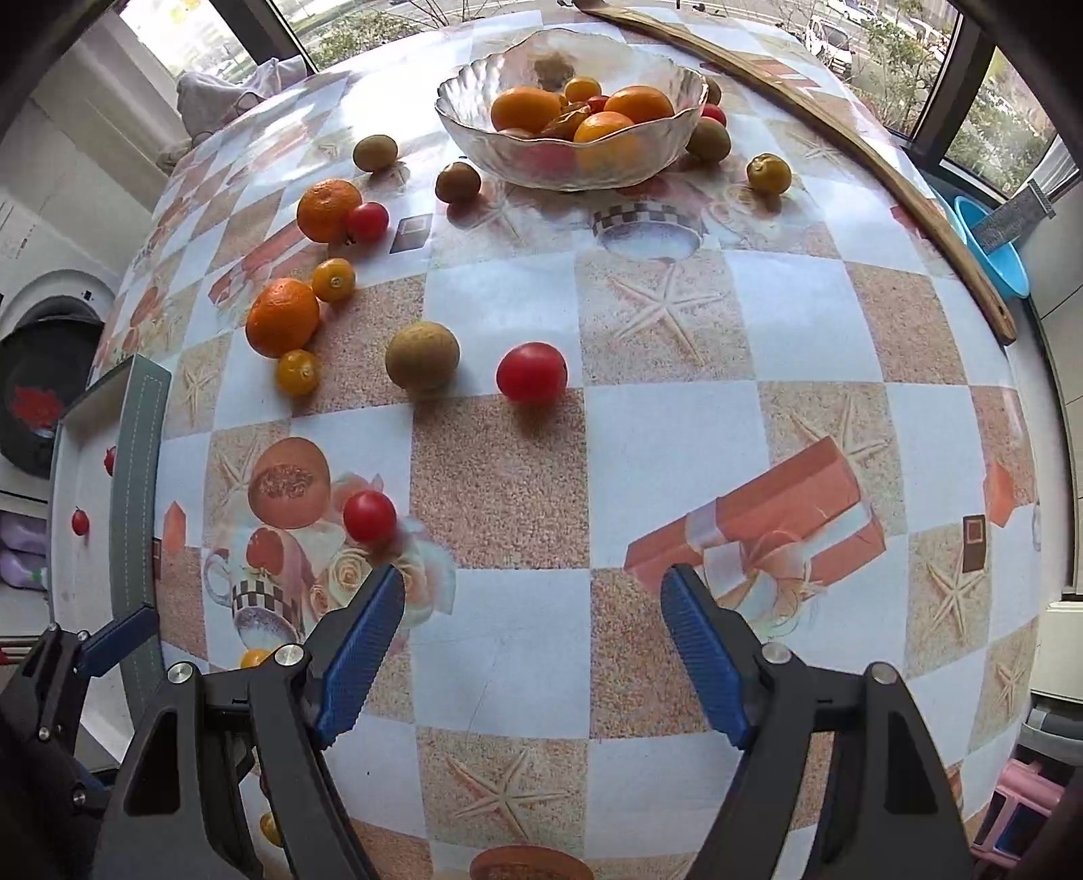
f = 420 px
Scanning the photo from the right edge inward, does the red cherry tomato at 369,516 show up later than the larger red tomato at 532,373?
yes
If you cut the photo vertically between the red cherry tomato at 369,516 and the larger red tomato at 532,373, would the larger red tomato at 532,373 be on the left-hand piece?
no
